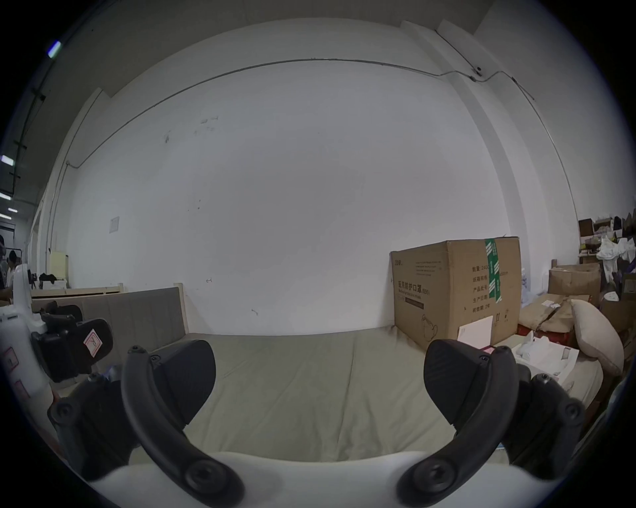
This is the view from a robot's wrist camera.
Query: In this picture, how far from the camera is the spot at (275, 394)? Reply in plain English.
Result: In camera coordinates, the spot at (275, 394) has a depth of 519 millimetres.
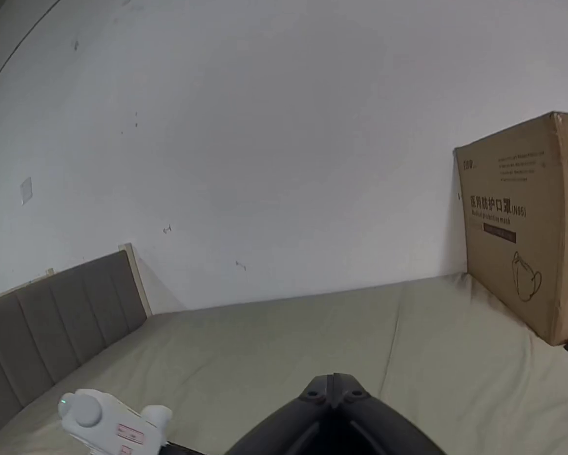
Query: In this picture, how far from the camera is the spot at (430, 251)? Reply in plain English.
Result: In camera coordinates, the spot at (430, 251) has a depth of 975 millimetres.
